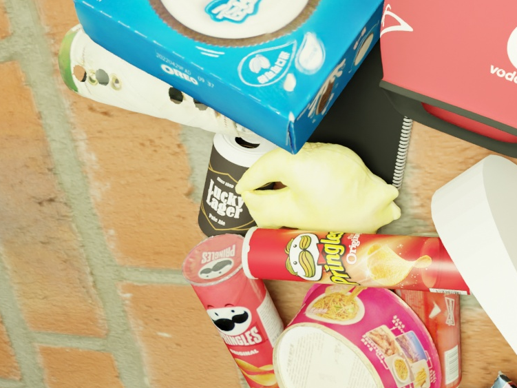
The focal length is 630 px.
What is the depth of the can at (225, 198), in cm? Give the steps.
Edges: (241, 137), (221, 234)
Physical size across the view ≈ 10.5 cm
Size in pixels = √((241 - 221)² + (234 - 137)²) = 99 px
Depth = focal length × physical size / size in pixels = 630 × 10.5 / 99 = 66.8 cm
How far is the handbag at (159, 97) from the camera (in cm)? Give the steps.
Edges: (72, 27), (256, 140)
Physical size across the view ≈ 20.6 cm
Size in pixels = √((256 - 72)² + (140 - 27)²) = 216 px
Depth = focal length × physical size / size in pixels = 630 × 20.6 / 216 = 60.1 cm
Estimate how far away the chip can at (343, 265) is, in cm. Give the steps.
Edges: (242, 252), (457, 268)
Physical size across the view ≈ 20.1 cm
Size in pixels = √((457 - 242)² + (268 - 252)²) = 216 px
Depth = focal length × physical size / size in pixels = 630 × 20.1 / 216 = 58.6 cm
